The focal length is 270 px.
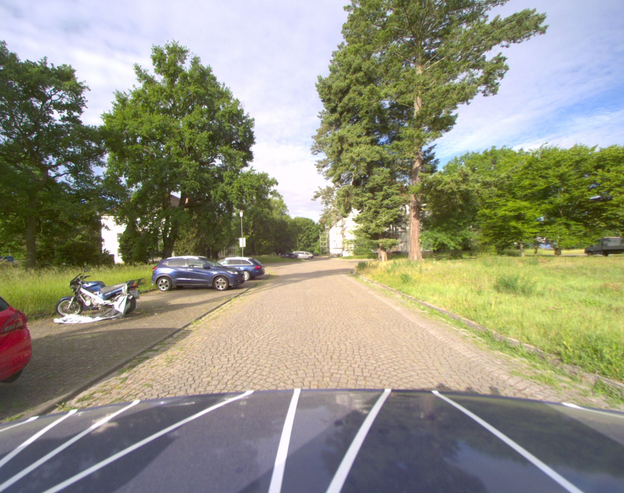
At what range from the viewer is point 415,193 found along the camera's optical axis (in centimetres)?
2029

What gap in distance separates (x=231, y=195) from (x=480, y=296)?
93.0ft

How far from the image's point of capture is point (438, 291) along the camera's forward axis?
8.41 m

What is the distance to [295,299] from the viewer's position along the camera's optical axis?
961 centimetres

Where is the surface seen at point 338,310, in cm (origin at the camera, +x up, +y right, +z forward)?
(-183, 71, 766)

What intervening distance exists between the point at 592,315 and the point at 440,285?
3793 millimetres

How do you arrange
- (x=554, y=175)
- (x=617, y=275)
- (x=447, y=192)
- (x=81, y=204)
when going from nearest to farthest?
1. (x=617, y=275)
2. (x=447, y=192)
3. (x=81, y=204)
4. (x=554, y=175)

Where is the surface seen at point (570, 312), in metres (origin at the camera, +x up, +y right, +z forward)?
(-1.51, 5.90, 6.44)

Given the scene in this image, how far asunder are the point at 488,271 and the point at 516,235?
18.9 m

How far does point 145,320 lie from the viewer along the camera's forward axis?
685cm

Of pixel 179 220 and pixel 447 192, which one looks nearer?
pixel 447 192

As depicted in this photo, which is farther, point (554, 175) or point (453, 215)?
point (554, 175)

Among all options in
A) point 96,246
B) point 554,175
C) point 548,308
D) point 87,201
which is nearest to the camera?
point 548,308

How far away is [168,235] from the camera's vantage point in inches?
1113

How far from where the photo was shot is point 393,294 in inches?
411

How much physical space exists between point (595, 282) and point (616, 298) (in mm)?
3511

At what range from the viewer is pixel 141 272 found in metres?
14.4

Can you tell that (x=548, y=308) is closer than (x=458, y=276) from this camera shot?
Yes

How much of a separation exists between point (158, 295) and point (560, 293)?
14.7 metres

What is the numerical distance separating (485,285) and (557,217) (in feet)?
88.1

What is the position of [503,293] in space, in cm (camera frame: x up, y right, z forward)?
(-134, 535, 780)

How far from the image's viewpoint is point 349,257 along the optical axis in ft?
173

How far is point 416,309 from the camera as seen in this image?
26.2ft
